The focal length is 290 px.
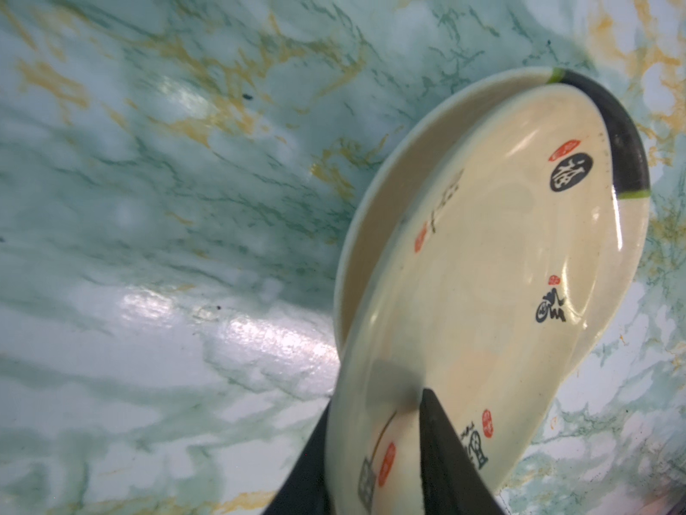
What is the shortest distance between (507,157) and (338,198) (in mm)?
58

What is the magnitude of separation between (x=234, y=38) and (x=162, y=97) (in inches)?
0.97

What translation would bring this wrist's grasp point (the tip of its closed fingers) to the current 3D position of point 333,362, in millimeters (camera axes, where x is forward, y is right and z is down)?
(31, -15, -4)

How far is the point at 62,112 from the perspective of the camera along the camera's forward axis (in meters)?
0.08

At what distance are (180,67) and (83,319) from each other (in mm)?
76

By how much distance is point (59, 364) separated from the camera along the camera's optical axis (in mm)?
103

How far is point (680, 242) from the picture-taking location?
160 mm

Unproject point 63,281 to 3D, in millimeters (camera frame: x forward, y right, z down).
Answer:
(95, -80, 6)

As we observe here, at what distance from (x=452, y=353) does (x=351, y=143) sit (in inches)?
3.24

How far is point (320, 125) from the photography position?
0.09 metres

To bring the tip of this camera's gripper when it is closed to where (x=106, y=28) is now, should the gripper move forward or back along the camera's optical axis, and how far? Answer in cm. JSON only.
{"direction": "back", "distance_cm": 2.1}

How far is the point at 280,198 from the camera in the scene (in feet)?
0.32

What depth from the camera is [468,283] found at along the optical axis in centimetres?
10.6

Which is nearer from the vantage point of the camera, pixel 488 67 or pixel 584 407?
pixel 488 67

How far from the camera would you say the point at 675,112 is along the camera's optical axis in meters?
0.12

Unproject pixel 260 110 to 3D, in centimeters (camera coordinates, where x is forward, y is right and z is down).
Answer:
(8.8, -2.4, -4.2)

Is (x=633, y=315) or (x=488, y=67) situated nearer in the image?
(x=488, y=67)

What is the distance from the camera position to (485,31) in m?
0.09

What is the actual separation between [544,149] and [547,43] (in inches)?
1.71

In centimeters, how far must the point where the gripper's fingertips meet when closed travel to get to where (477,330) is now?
5.2

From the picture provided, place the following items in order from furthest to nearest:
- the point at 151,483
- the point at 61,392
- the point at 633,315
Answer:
1. the point at 633,315
2. the point at 151,483
3. the point at 61,392

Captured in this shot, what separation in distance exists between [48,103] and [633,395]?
36.3cm

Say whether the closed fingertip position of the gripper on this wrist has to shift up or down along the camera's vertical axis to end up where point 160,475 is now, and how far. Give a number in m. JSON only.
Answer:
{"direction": "down", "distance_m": 0.034}

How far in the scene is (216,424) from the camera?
125 mm

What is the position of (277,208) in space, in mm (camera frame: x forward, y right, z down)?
(100, -21, -16)

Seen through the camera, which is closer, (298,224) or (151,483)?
(298,224)

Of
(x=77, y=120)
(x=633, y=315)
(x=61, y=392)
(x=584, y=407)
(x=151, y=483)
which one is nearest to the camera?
(x=77, y=120)
